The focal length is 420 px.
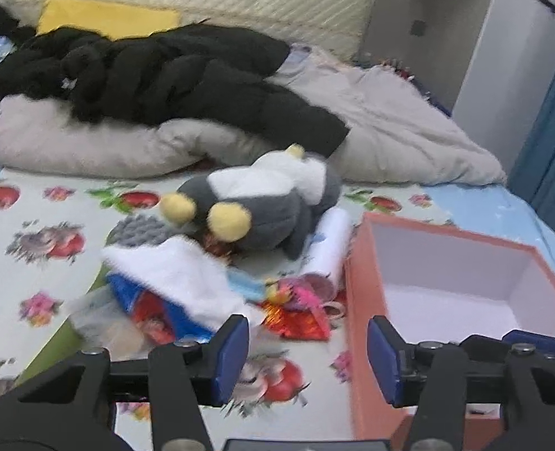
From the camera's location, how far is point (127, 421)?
375 mm

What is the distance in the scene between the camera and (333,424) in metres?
0.420

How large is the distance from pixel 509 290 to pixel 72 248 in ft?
2.324

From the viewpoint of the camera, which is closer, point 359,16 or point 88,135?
point 88,135

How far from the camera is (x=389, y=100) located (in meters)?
1.300

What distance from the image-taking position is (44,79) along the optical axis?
808 mm

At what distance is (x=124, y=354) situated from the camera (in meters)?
0.426

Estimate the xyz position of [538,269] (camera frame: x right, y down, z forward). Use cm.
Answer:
(41.5, 7.0, 57.7)

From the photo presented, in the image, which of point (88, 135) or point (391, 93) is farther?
point (391, 93)

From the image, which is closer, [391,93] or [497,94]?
[391,93]

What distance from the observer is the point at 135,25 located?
1602 mm

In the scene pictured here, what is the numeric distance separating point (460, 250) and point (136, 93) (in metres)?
0.667

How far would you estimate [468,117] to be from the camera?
208.7cm

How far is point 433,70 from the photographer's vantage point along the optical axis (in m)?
2.145

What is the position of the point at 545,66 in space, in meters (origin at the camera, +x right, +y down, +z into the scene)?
(1.581, -0.963, 2.015)

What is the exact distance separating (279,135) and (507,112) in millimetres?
1978

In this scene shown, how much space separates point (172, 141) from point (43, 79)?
0.388 metres

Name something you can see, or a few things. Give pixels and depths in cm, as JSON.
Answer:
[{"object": "white towel", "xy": [185, 275], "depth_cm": 48.0}, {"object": "penguin toy", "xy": [253, 206], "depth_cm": 56.7}, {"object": "grey quilt", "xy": [395, 132], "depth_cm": 106.1}]
